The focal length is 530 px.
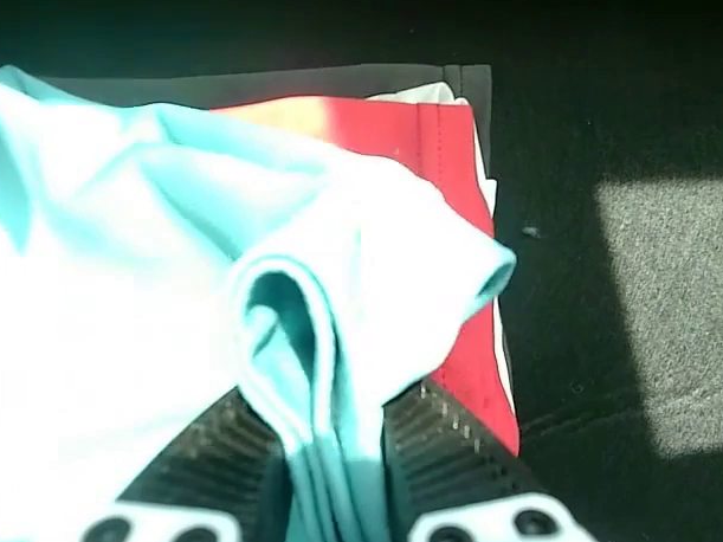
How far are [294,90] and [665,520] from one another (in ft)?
0.864

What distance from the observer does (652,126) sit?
0.899ft

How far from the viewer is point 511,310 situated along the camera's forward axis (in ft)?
0.811

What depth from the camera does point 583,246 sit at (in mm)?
259

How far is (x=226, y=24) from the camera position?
0.231 meters

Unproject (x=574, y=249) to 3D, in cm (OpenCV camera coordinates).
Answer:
(10.4, -1.1, 25.8)

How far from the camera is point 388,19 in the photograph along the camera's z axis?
247 millimetres

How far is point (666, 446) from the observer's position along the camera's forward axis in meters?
0.259

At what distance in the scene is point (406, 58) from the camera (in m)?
0.247

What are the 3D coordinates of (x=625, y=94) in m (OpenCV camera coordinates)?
(0.135, -0.091, 0.272)

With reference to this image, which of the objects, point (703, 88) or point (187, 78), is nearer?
point (187, 78)

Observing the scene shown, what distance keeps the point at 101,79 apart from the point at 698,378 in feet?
1.001

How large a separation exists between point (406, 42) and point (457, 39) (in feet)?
0.084

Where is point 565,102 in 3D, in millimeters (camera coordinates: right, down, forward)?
(101, -84, 264)

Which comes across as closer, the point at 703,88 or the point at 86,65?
the point at 86,65

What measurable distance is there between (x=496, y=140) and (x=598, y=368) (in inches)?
4.74

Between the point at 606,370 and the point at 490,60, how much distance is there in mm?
160

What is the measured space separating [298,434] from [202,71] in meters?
0.176

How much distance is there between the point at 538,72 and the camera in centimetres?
26.2

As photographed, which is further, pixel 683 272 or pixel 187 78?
pixel 683 272

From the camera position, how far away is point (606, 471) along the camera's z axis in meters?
0.251
